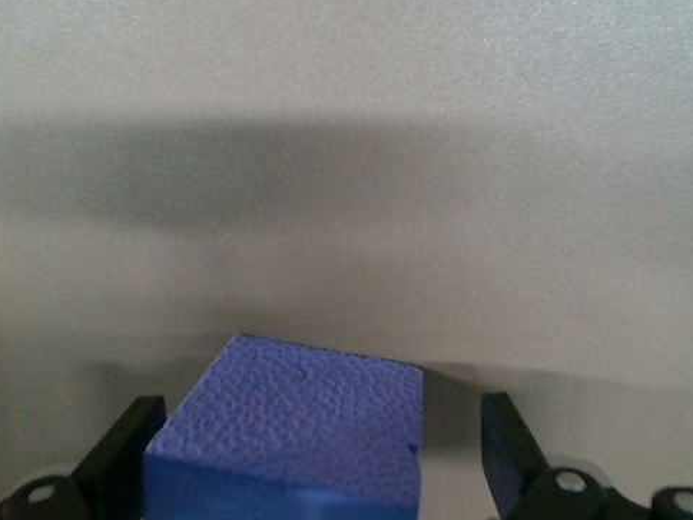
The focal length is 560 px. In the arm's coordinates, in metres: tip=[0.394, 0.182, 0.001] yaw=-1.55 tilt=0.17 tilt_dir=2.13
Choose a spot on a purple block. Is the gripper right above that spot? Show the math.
Purple block: at (289, 446)
Spot straight below the gripper: (324, 403)
Error right in the picture ≈ 0.000 m
Error up in the picture ≈ 0.012 m, ignoring height (the point only appears below the landing spot because of the viewpoint)
Picture right, in the arm's axes = (cos(yaw), sin(yaw)) = (cos(-1.55), sin(-1.55)) = (0.021, -1.000)
Picture up, in the arm's axes = (-sin(yaw), cos(yaw)) = (1.000, 0.021)
Move = error right × picture right + error up × picture up = 0.000 × (0.021, -1.000) + 0.012 × (1.000, 0.021) = (0.012, 0.000) m
Target = tip + move = (0.394, 0.182) + (0.012, 0.000) = (0.406, 0.182) m
Distance to move = √(0.012² + 0.000²) = 0.012 m
Lined up (within 0.02 m)? 0.012 < 0.02, so yes
